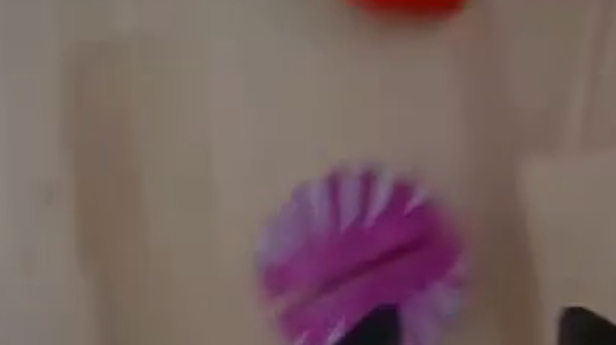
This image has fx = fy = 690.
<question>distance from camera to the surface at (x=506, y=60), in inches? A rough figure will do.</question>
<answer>About 8 inches</answer>
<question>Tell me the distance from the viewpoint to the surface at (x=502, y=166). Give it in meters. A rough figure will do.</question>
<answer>About 0.20 meters</answer>
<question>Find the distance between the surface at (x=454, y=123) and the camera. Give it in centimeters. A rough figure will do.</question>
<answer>About 21 centimeters</answer>
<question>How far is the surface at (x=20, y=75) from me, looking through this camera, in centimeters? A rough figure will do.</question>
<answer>About 24 centimeters</answer>
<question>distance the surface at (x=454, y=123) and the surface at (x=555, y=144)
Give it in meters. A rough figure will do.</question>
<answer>About 0.03 meters</answer>
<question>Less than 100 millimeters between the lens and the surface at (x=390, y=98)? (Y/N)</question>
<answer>N</answer>
